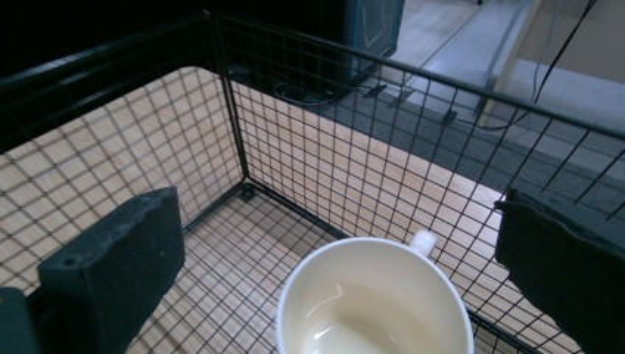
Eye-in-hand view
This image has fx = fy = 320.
estimated 3D distance, the spot at pixel (282, 322) to the spot at pixel (117, 142):
341 mm
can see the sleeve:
NO
camera range to the spot at pixel (381, 316):
207 mm
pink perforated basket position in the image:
can't see any pink perforated basket
range delta the spot at pixel (16, 173) minus the round cream mug at (376, 303):
137 mm
